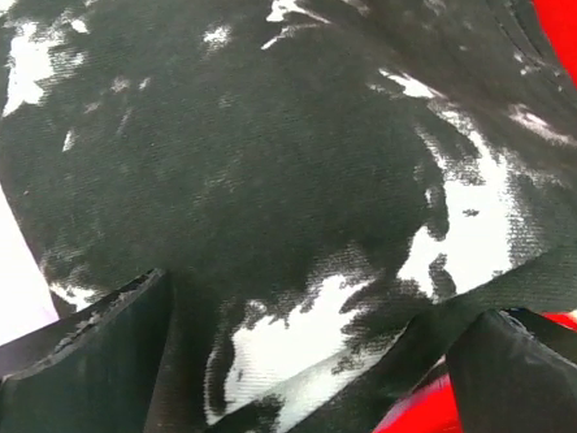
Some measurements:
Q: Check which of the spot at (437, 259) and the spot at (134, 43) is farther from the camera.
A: the spot at (134, 43)
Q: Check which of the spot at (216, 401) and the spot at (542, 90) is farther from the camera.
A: the spot at (542, 90)
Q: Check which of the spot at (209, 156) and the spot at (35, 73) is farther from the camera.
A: the spot at (35, 73)
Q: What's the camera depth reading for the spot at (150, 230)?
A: approximately 5.9 in
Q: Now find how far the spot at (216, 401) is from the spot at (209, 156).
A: approximately 2.7 in
